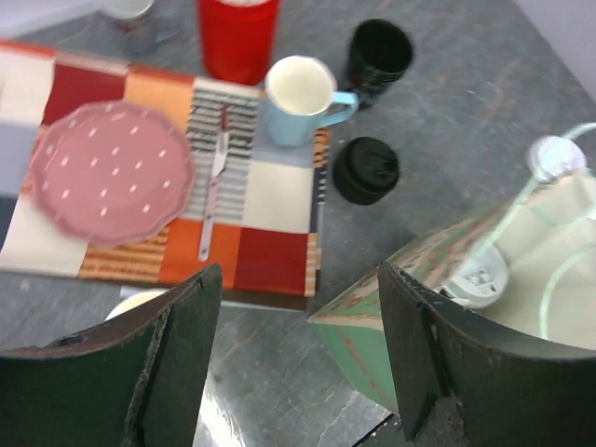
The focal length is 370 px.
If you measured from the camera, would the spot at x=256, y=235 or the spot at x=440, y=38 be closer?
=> the spot at x=256, y=235
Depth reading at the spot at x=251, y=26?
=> about 0.436 m
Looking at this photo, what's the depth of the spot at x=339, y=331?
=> about 0.372 m
